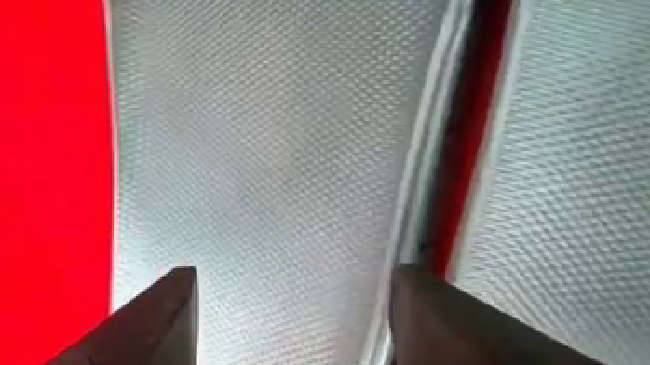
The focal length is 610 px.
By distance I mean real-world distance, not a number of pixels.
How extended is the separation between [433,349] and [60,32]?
0.169m

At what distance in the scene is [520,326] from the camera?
8.4cm

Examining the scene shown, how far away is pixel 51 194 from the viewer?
0.209m

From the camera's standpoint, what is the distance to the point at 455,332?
8.3 centimetres

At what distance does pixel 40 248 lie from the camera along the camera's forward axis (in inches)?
8.44

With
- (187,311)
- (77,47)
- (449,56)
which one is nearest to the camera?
(187,311)

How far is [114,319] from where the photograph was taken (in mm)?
78

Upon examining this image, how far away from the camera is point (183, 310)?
85mm

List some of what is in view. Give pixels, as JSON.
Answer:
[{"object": "green slide", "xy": [278, 112]}]

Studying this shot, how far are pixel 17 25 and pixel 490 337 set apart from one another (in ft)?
0.645

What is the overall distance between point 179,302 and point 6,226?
0.170 metres

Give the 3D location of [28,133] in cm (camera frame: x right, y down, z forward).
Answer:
(-10.9, -1.8, 21.0)

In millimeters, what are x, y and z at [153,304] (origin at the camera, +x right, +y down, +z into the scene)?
(-24, 17, 83)

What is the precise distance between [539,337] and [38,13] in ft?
0.627

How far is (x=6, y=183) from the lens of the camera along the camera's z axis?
21.7cm

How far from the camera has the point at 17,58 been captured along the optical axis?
0.677ft

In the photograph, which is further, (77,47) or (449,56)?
(77,47)
